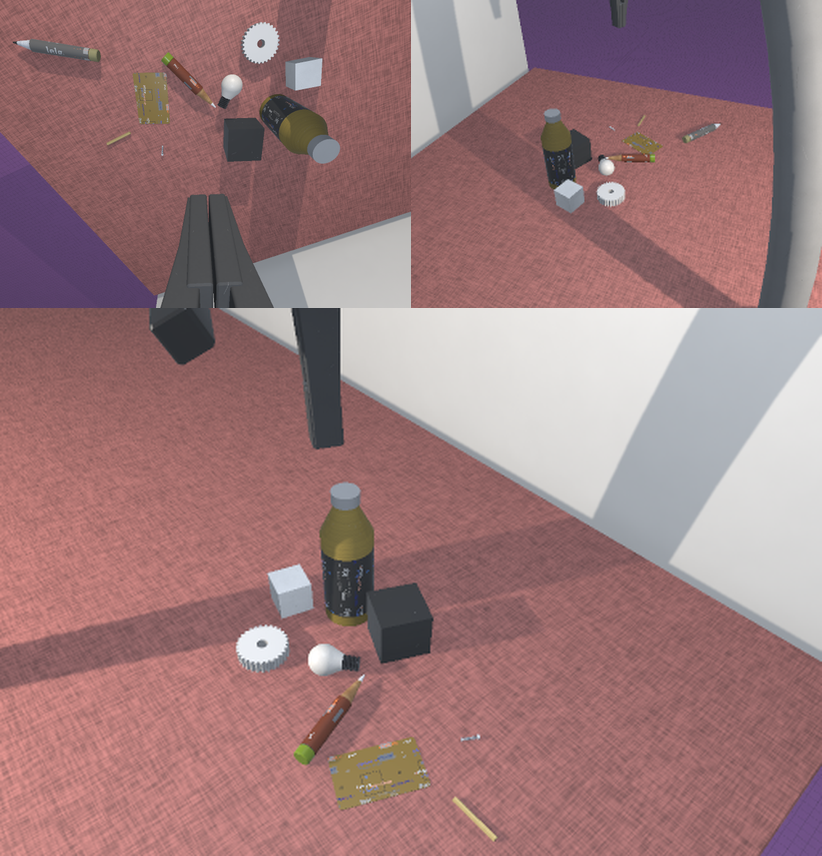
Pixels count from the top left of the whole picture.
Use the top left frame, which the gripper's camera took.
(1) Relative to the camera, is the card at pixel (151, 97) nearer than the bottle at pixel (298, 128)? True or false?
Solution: False.
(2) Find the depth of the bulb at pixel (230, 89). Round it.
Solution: Around 34cm.
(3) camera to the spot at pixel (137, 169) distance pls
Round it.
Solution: Around 43cm.
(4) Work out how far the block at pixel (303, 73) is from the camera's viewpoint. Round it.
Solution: Around 33cm.
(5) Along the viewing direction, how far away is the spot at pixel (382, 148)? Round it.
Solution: Around 44cm.
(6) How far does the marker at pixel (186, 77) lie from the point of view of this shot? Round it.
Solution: Around 34cm.
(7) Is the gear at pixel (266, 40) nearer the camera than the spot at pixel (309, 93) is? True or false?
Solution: True.
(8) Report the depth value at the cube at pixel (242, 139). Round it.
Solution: Around 35cm.
